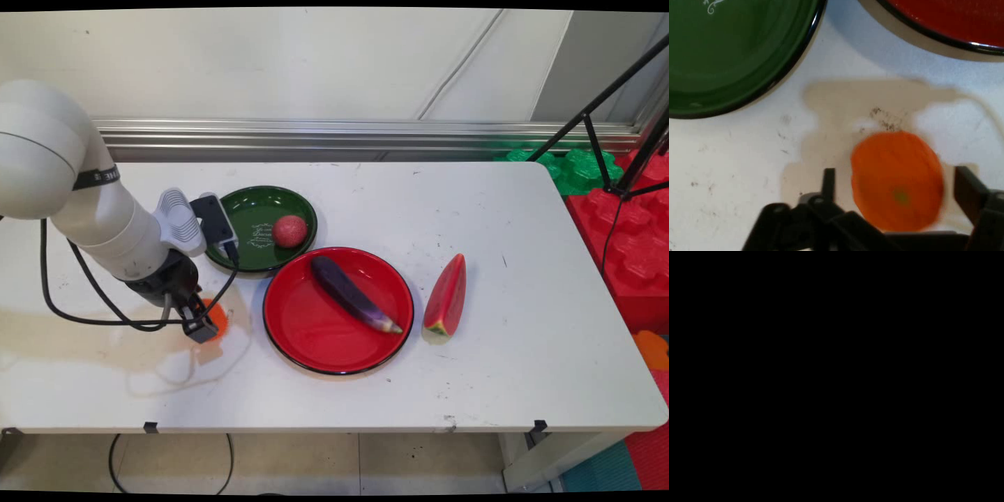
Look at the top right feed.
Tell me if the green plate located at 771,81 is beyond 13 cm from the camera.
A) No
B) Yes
B
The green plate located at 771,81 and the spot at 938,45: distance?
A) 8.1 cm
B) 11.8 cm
B
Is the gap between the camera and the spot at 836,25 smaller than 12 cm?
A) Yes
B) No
B
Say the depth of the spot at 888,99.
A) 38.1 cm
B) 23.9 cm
B
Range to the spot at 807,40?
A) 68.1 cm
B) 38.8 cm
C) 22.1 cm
C
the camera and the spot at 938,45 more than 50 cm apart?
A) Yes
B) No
B
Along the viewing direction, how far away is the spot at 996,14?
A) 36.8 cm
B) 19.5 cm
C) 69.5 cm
B
